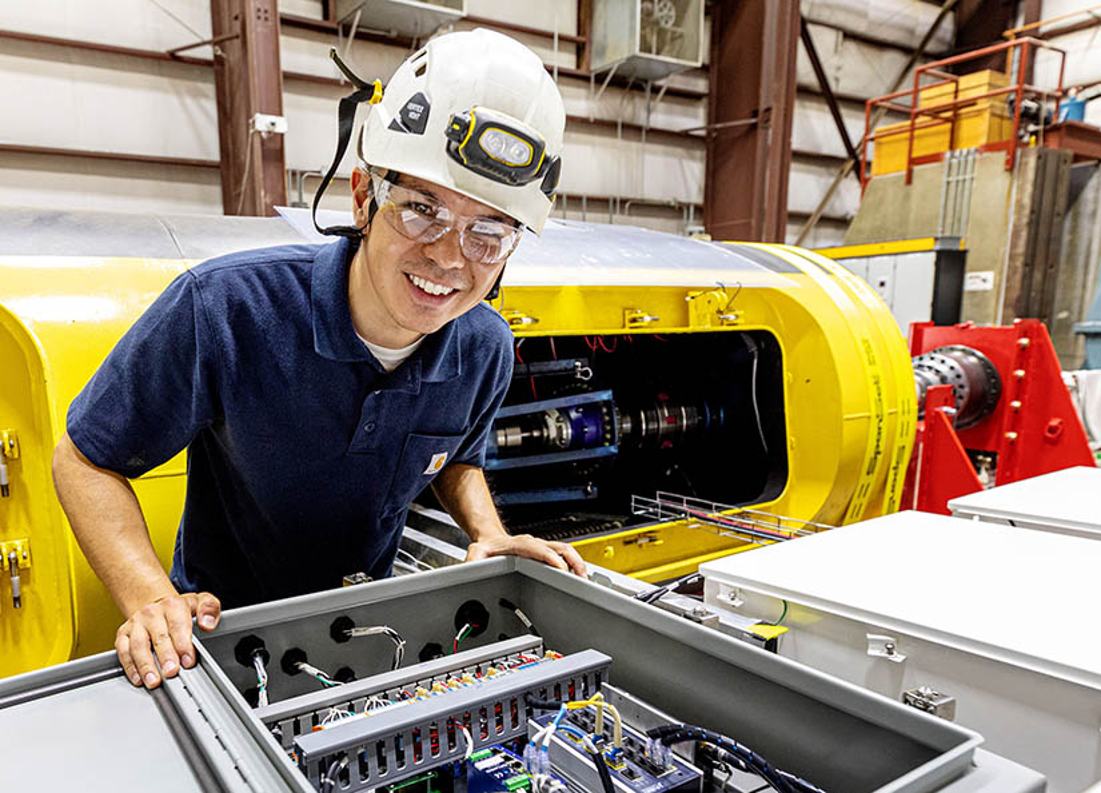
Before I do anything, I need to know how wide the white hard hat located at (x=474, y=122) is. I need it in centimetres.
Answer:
approximately 24cm
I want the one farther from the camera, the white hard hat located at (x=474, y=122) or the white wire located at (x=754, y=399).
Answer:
the white wire
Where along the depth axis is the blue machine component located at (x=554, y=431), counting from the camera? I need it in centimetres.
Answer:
approximately 239cm
